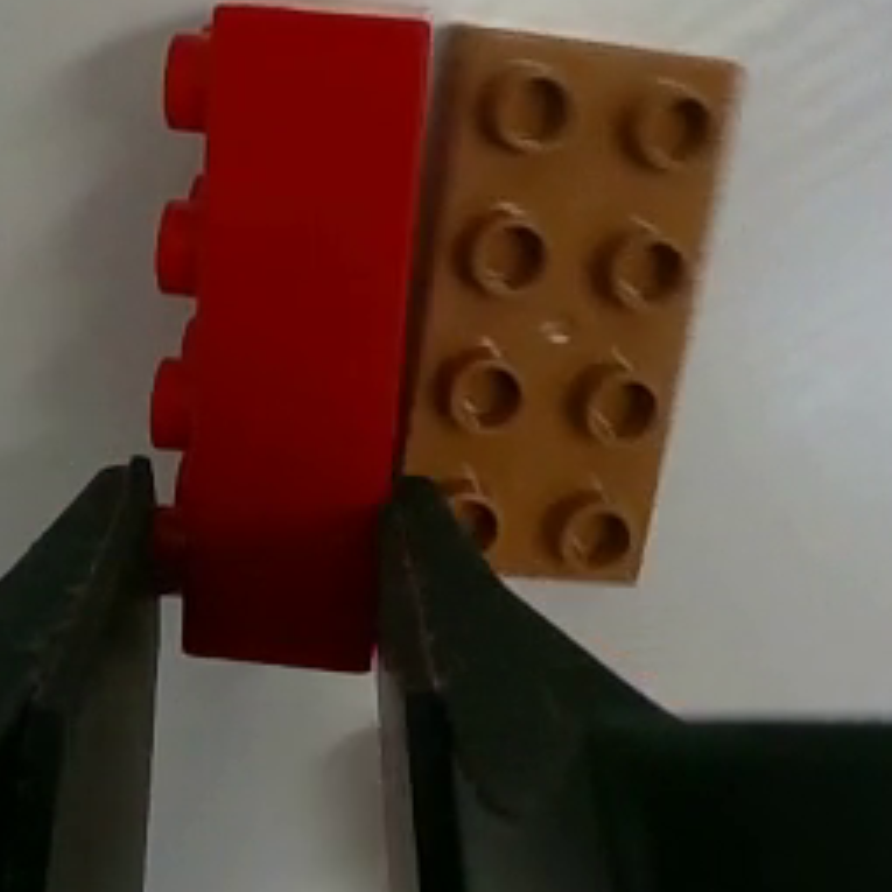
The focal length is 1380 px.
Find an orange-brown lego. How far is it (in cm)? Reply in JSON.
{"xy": [575, 295], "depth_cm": 15.6}
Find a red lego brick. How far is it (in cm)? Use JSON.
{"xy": [295, 320], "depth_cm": 12.9}
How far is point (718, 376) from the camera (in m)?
0.170
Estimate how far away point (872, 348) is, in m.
0.171
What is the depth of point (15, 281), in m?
0.157
